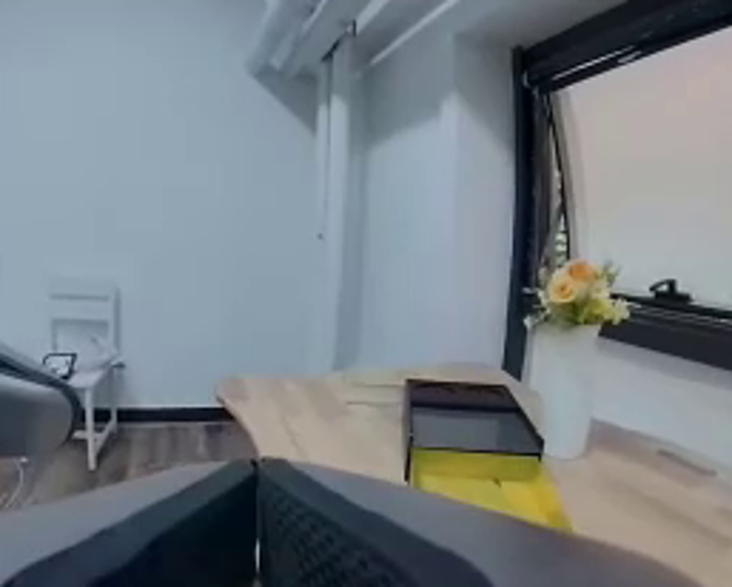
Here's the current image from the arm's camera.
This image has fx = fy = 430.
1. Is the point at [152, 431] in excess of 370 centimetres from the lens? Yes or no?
no
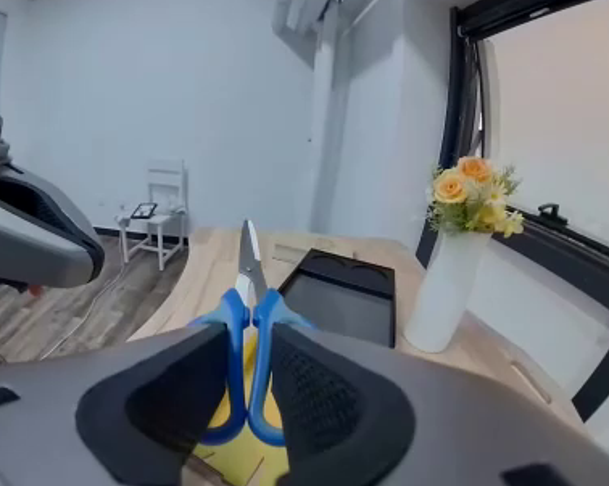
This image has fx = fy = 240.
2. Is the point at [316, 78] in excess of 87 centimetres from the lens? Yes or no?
yes
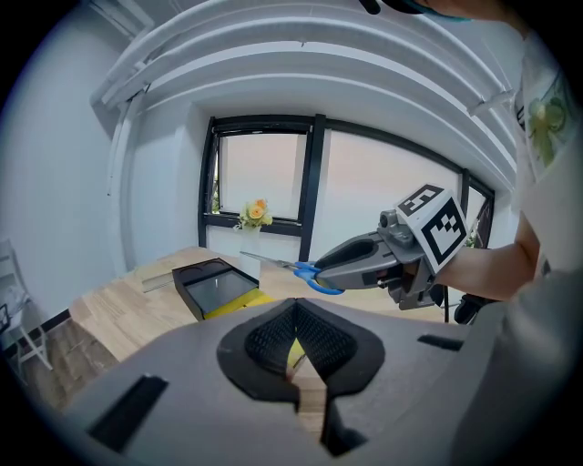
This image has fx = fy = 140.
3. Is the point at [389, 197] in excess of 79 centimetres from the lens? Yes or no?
yes
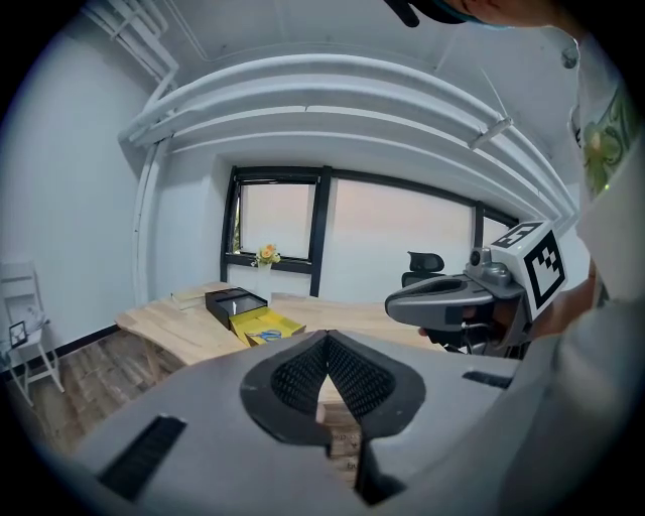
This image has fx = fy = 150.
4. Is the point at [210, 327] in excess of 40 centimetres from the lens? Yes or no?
yes
